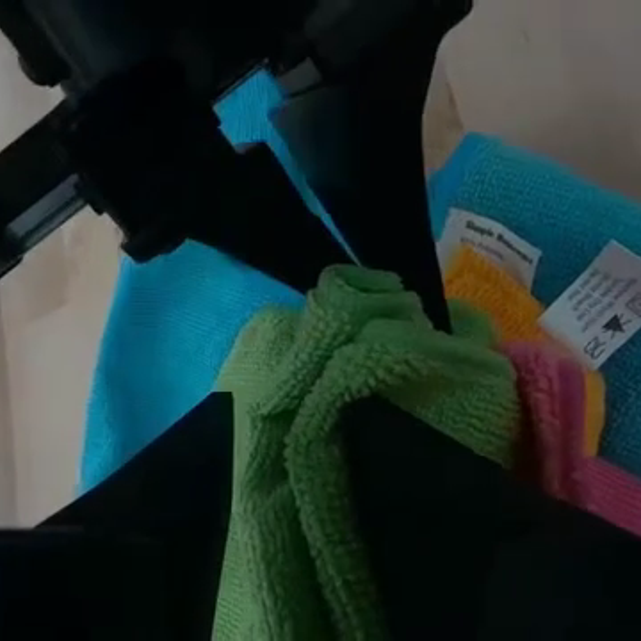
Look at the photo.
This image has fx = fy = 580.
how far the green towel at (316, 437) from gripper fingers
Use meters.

0.008 m.

